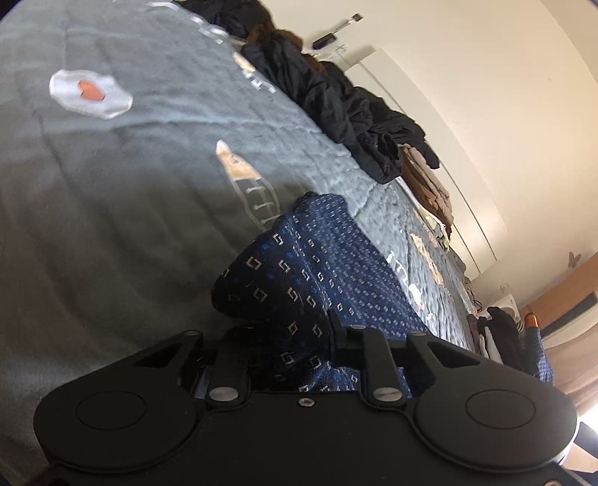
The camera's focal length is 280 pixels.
the surface at (354, 260) depth from viewpoint	27.9 cm
the surface at (156, 197) depth from viewpoint	14.4 cm
the surface at (513, 154) depth from viewpoint	146.9 cm
the surface at (336, 449) depth from viewpoint	4.5 cm
the surface at (235, 360) depth from viewpoint	7.7 cm
the surface at (524, 253) depth from viewpoint	165.8 cm
the surface at (202, 51) depth estimate	33.0 cm
